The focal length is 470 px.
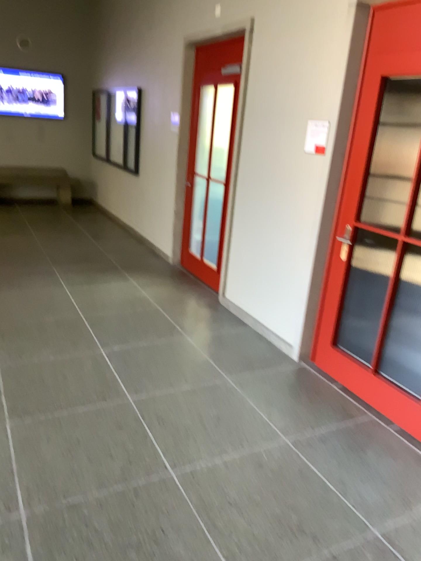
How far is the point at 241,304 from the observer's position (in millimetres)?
4262

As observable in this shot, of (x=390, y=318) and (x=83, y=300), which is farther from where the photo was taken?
(x=83, y=300)

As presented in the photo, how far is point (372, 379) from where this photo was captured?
2.98 meters

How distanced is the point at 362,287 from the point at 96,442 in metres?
1.90

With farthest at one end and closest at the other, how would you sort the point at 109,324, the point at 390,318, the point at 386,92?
1. the point at 109,324
2. the point at 390,318
3. the point at 386,92

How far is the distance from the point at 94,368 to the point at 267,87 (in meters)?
2.51

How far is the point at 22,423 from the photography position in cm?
261

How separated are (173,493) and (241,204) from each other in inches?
102

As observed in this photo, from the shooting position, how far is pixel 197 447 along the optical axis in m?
2.54

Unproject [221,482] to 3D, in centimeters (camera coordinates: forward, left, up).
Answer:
(230, -6, -102)

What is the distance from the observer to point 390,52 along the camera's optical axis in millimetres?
2723

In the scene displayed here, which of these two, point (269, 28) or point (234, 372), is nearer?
point (234, 372)

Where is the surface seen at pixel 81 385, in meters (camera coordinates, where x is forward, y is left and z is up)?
(3.01, 0.82, -0.71)

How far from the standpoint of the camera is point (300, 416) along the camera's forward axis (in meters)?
2.88

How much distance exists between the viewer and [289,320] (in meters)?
3.64

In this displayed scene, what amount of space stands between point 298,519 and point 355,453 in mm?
637

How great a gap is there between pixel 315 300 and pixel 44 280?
2.88 m

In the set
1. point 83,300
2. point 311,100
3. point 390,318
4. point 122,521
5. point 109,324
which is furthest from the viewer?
point 83,300

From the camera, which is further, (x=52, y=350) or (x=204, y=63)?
(x=204, y=63)

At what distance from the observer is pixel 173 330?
3.92m

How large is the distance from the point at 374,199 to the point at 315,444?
8.02 ft

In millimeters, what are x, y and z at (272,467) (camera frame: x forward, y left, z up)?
(2430, -322, -996)

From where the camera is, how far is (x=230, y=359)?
11.6 feet
